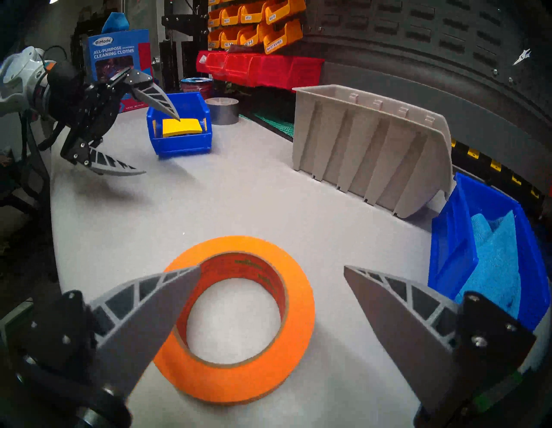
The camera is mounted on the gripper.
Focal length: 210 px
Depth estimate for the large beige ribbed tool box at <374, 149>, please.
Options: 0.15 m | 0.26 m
0.26 m

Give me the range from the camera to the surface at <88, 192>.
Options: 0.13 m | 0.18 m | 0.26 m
0.26 m

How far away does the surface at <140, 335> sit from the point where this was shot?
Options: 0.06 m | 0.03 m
0.06 m

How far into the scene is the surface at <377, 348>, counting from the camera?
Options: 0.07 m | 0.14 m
0.14 m

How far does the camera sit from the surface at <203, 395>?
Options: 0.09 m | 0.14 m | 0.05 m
0.09 m

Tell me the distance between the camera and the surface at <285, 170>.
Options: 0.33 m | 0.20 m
0.33 m

